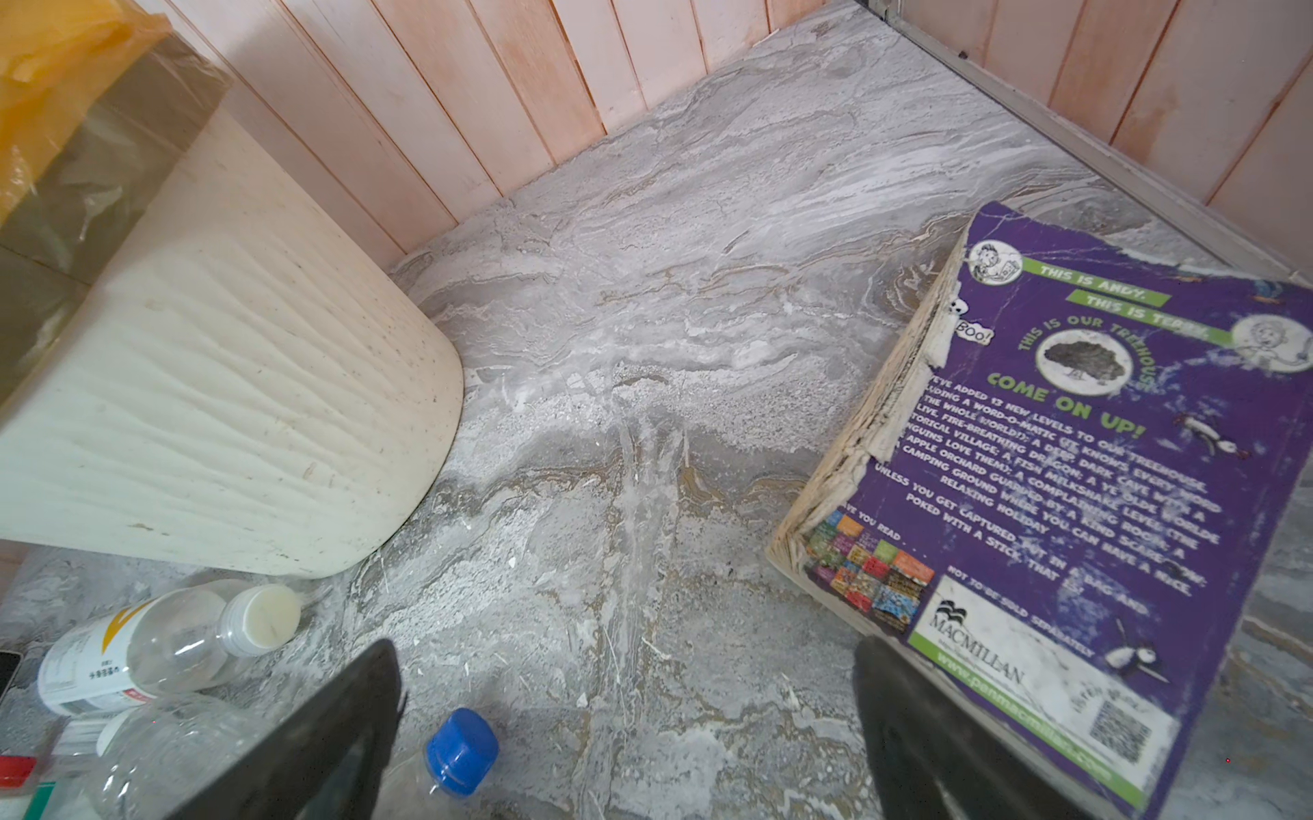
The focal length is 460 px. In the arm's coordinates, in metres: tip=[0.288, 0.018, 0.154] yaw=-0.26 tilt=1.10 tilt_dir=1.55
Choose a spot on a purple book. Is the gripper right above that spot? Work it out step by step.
Purple book: pixel (1065, 462)
Spot straight below the gripper: (754, 691)
Offset right in the image ~ 0.132 m
Offset up in the image ~ 0.066 m
Image right, in the arm's axes = (cos(yaw), sin(yaw)) = (cos(-0.26), sin(-0.26)) = (0.966, -0.257)
Image up, in the arm's axes = (-sin(yaw), cos(yaw)) = (0.257, 0.966)
Move = offset right * image right + offset up * image up = 0.132 * (0.966, -0.257) + 0.066 * (0.257, 0.966) = (0.144, 0.030) m
Target = tip + move = (0.288, 0.018) + (0.144, 0.030) = (0.432, 0.048) m
Length of the move = sqrt(0.144**2 + 0.030**2) = 0.147 m
Lined up (within 0.02 m)? 0.147 >= 0.02, so no
